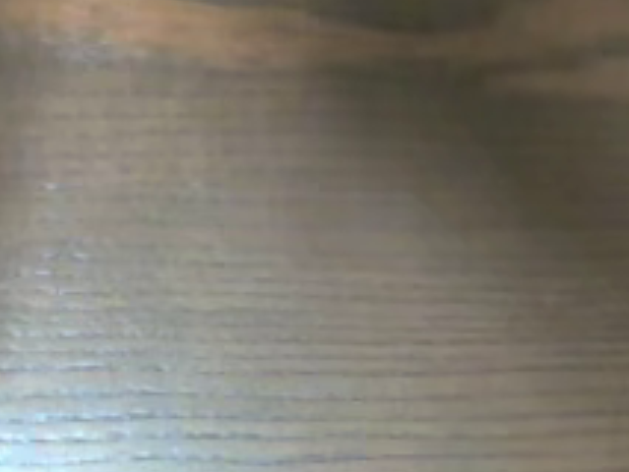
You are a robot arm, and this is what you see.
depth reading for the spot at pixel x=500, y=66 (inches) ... 10
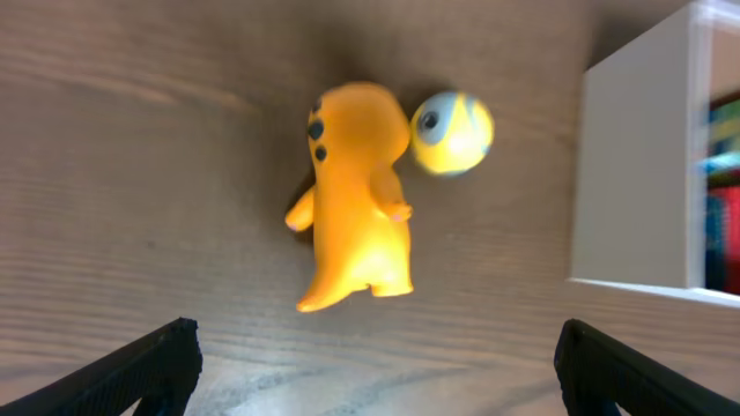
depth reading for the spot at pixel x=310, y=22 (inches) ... 12
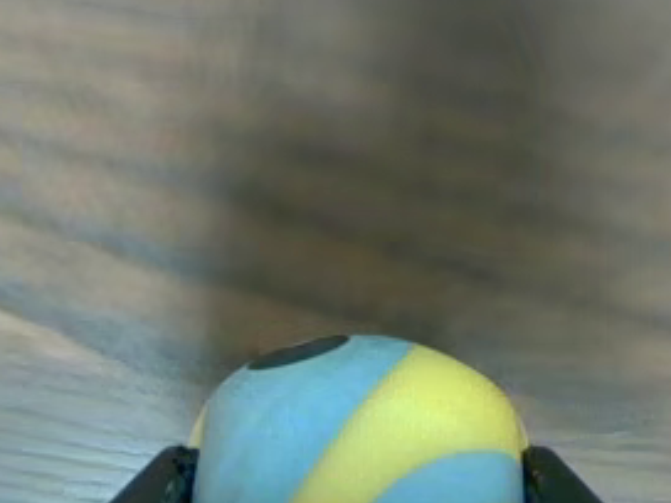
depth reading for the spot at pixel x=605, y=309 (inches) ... 6
